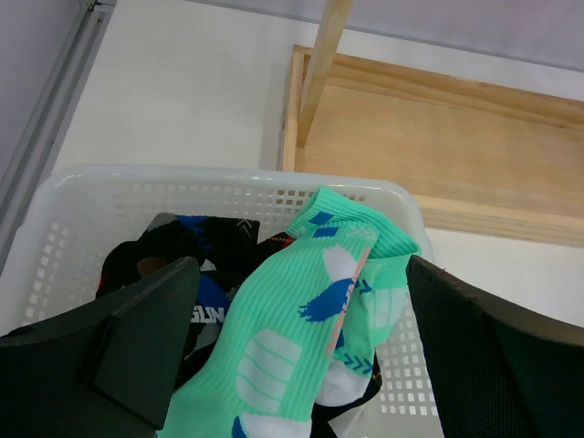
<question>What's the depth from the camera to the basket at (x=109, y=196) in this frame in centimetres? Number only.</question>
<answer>32.6</answer>
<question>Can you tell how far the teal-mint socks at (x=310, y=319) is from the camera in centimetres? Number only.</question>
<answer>26.6</answer>
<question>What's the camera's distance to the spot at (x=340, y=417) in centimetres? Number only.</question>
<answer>31.9</answer>
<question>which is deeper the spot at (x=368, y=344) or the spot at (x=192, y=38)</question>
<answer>spot at (x=192, y=38)</answer>
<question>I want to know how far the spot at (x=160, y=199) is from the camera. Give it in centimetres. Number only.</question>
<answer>33.5</answer>
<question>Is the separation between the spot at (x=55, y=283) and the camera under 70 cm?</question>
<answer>Yes.</answer>
